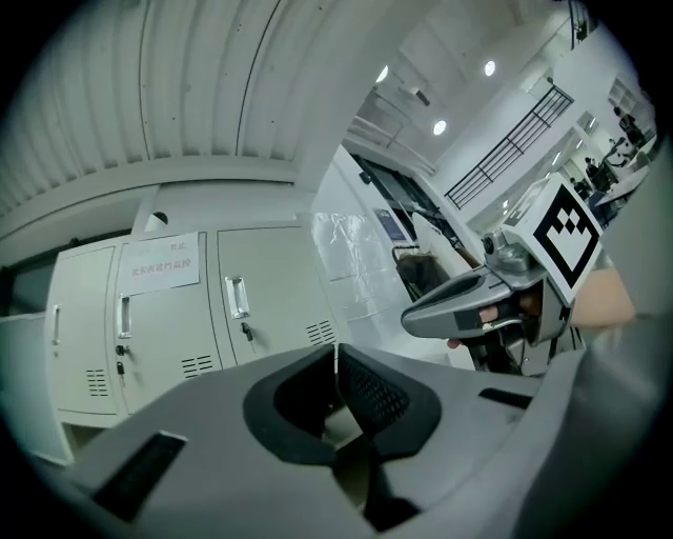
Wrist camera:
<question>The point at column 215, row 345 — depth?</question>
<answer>27.7 cm.</answer>
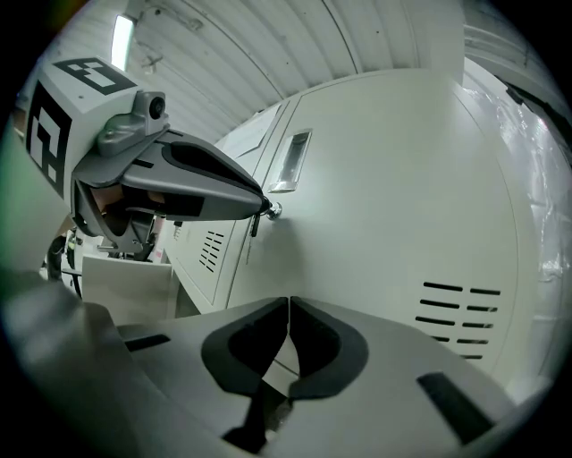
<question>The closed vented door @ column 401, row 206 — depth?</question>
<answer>8.3 cm.</answer>
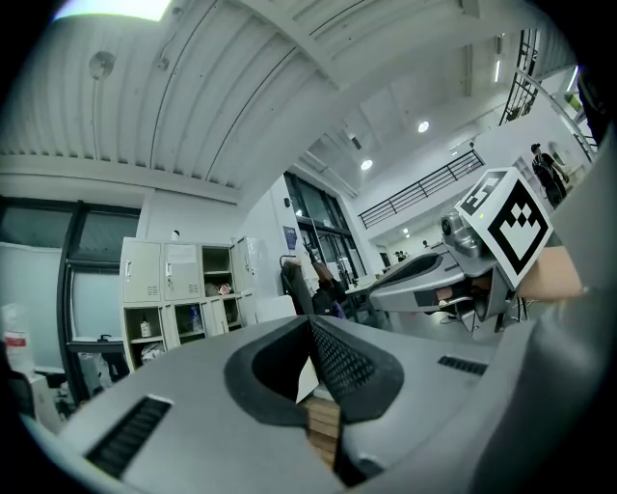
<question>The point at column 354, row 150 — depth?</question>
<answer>501.0 cm.</answer>
